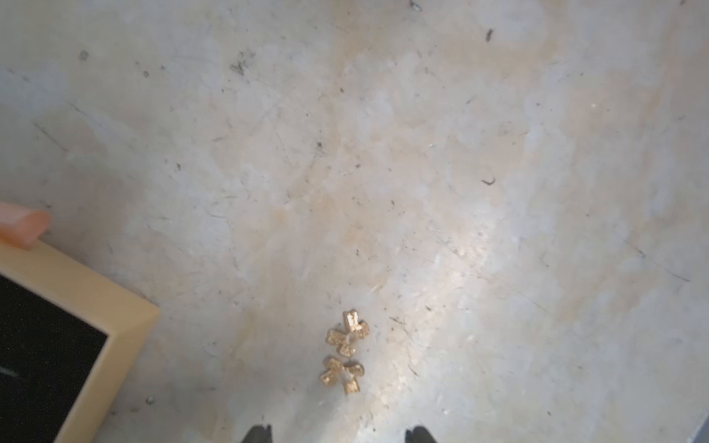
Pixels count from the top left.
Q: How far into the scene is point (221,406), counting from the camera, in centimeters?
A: About 11.4 centimeters
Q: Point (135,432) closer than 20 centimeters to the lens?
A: Yes
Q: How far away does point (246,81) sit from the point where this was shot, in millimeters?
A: About 120 millimeters
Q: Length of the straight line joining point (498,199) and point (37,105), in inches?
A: About 6.6 inches
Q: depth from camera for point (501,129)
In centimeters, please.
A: About 13.8 centimeters
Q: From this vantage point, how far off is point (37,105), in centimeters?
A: About 10.7 centimeters
